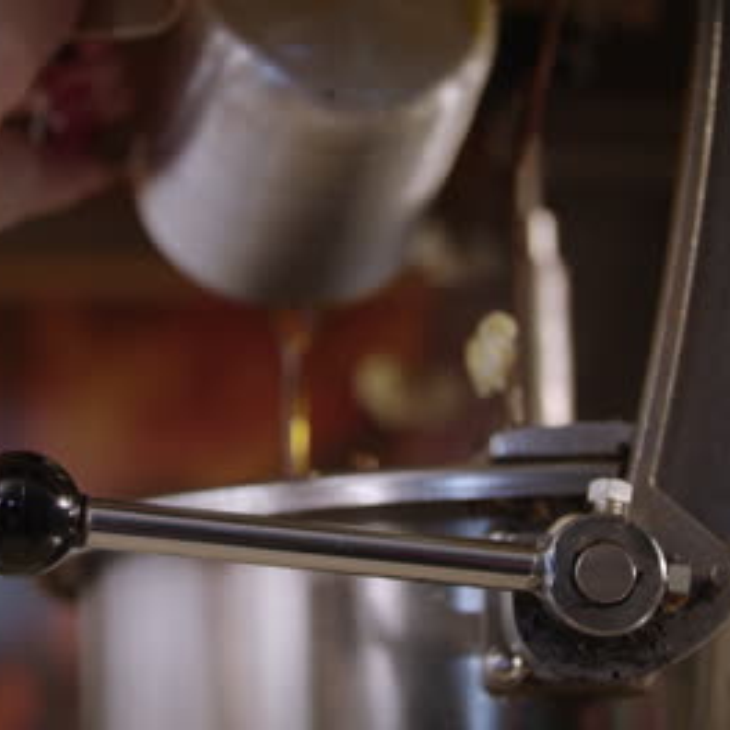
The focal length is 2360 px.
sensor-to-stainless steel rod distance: 642 mm
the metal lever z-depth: 650 mm
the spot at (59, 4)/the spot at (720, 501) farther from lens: the spot at (59, 4)
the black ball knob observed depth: 619 mm
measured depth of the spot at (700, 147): 723 mm
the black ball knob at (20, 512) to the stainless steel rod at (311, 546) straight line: 80 mm
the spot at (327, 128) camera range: 924 mm
